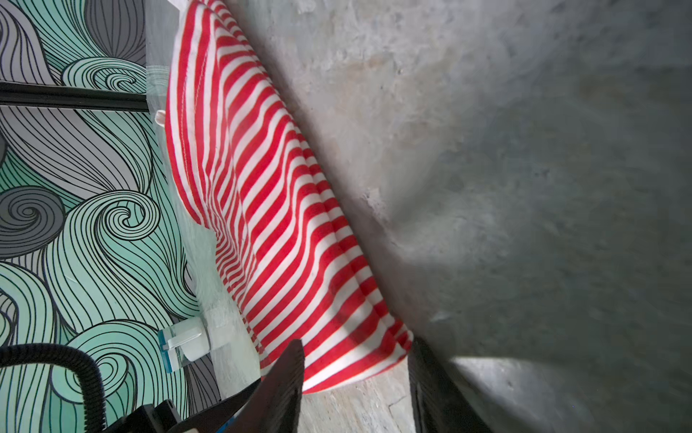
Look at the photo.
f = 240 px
Q: wrist cam: the red-striped cloth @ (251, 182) above or below the jaws' center line, how far
(a) down: 4.1 cm
(b) up: 4.1 cm
A: b
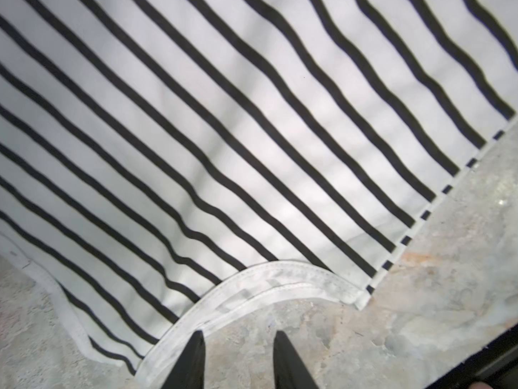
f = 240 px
Q: wrist cam: the striped cloth @ (160, 138) above or below the jaws' center line, how far
(a) down: 5.7 cm
(b) up: 5.7 cm
A: b
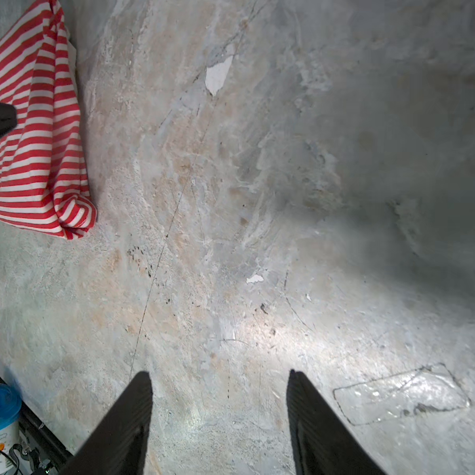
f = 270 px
Q: wrist cam: the red-striped cloth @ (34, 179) above or below the jaws' center line, how far
(a) up: 2.5 cm
(b) down: 2.5 cm
A: a
